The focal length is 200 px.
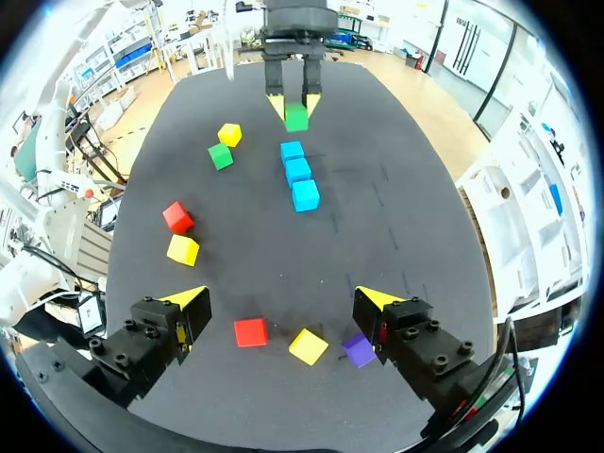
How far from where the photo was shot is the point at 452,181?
0.308 meters

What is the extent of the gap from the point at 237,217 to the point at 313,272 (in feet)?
0.420

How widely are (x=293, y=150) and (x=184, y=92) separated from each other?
0.467 m

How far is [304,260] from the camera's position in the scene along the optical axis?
0.247 metres

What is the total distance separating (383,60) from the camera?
2462mm

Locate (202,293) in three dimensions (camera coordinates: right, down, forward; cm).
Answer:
(-4.8, 4.0, 9.7)

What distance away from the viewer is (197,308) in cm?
8.8

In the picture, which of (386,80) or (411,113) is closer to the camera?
(411,113)

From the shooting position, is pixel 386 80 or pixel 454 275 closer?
pixel 454 275

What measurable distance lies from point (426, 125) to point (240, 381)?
2.370 metres

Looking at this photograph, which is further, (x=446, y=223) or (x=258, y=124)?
(x=258, y=124)

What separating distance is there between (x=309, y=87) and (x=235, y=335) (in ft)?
1.088

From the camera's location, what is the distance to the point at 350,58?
235.0 cm

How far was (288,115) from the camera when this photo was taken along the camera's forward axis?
23.9 centimetres

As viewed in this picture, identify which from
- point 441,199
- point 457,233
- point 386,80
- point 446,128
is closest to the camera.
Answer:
point 457,233

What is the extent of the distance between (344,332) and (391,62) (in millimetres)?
4234

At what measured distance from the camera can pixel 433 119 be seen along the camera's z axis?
1.649 m

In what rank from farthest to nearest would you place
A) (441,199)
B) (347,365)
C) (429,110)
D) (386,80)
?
(386,80), (429,110), (441,199), (347,365)

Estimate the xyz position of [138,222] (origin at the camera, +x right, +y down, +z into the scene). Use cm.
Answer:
(-25.9, 0.4, 27.0)

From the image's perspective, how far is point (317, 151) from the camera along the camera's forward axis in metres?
0.329

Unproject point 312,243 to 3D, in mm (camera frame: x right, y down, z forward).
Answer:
(30, 30, 257)

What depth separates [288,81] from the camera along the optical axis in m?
0.453

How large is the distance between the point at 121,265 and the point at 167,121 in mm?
361
